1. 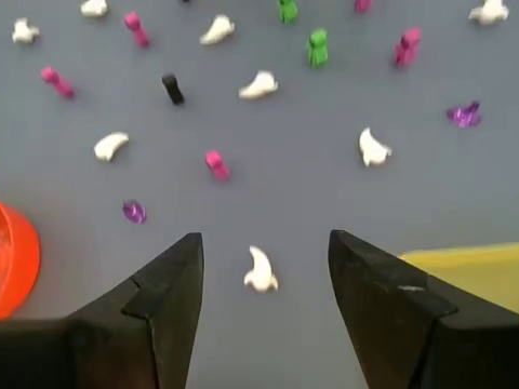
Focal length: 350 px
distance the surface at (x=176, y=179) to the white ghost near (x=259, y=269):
0.10 m
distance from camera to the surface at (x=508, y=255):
0.26 m
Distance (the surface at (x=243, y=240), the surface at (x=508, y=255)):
0.19 m
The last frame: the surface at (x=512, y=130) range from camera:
0.29 m
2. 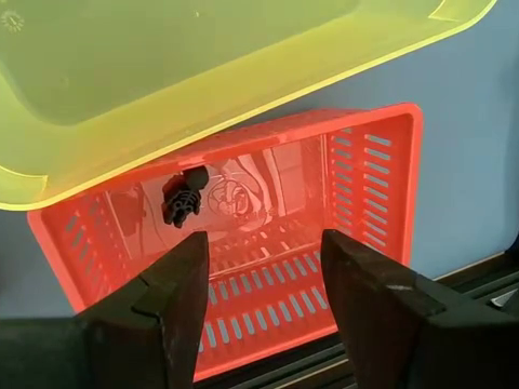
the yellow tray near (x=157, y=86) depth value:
0.16 m
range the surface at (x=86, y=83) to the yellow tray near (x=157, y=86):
0.03 m
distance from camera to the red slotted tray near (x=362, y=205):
0.19 m
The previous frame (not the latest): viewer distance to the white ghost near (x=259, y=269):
0.26 m
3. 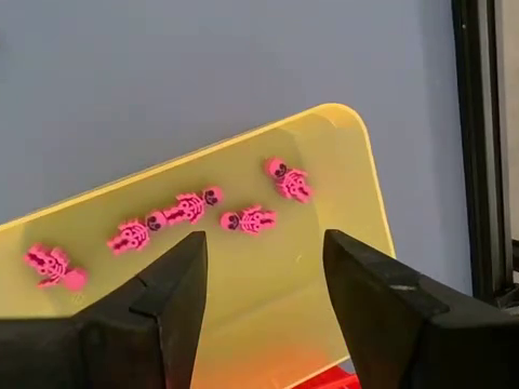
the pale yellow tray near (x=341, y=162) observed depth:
0.19 m
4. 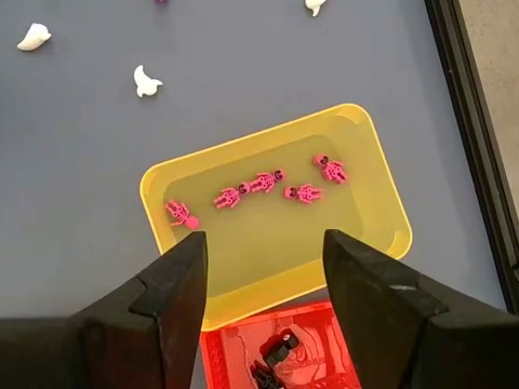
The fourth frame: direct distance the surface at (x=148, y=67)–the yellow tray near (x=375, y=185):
0.23 m
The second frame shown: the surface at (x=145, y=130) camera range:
0.13 m
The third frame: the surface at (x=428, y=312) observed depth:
0.06 m
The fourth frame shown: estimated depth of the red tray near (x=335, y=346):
0.33 m
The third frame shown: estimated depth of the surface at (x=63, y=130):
0.18 m
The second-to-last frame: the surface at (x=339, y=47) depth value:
0.22 m
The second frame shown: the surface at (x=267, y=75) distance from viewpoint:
0.14 m
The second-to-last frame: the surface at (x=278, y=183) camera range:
0.22 m
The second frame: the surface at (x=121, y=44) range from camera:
0.15 m
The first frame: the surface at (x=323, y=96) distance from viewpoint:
0.31 m
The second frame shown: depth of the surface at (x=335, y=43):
0.15 m
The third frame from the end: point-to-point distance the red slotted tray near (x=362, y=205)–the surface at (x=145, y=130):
0.12 m
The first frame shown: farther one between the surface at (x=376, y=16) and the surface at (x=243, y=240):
the surface at (x=376, y=16)
